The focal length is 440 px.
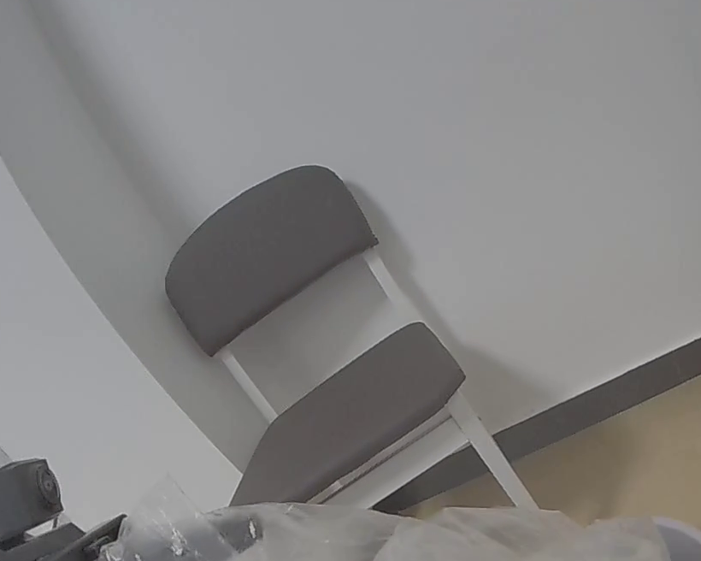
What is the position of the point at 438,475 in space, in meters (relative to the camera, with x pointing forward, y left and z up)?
(0.994, -0.200, -0.468)

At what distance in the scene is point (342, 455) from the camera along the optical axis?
0.50 metres

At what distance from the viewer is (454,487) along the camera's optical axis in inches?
38.81

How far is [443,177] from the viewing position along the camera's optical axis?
2.721 ft

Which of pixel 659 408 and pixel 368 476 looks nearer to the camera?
pixel 368 476

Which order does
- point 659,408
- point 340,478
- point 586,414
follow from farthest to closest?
point 586,414 → point 659,408 → point 340,478

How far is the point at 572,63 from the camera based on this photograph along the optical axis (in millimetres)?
715

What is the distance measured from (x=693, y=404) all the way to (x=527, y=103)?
2.251 ft

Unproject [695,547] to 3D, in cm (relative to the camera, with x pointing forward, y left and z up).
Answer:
(27.6, -32.1, -24.2)

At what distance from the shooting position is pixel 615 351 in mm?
814

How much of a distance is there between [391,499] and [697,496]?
29.67 inches

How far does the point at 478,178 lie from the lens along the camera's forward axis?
81.2cm

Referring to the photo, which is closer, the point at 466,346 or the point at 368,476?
the point at 368,476

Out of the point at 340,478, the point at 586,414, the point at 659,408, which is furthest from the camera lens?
the point at 586,414

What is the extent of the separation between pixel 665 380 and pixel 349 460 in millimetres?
751

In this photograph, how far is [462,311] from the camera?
34.82 inches

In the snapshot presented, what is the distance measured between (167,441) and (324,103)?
0.67m

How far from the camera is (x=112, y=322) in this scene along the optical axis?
76.4cm

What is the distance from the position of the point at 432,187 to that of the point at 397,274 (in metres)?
0.18

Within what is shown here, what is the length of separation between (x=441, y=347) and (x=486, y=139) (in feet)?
1.34

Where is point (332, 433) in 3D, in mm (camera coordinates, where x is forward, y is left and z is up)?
(580, 31, -198)

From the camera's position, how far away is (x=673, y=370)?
0.78 meters

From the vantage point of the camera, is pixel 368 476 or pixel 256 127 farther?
pixel 256 127
